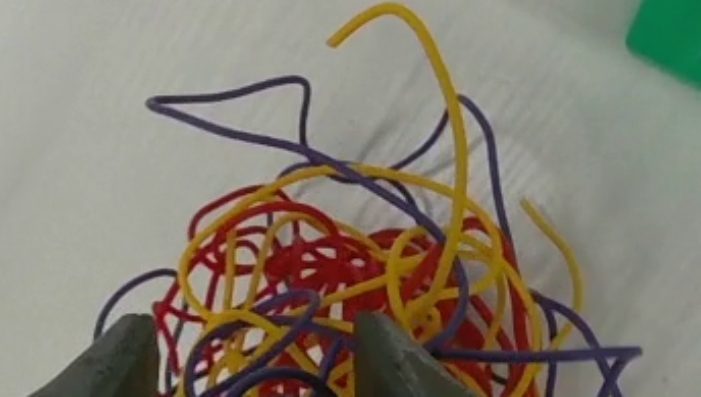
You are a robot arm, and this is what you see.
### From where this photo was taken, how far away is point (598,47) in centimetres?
Around 23.3 centimeters

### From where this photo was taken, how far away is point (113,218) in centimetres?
Around 27.6 centimeters

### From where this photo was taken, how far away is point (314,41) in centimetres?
Around 25.8 centimeters

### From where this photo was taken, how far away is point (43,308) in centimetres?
Around 28.3 centimeters

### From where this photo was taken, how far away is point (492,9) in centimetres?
Around 24.2 centimeters

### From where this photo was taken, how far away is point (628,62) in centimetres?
Around 23.0 centimeters

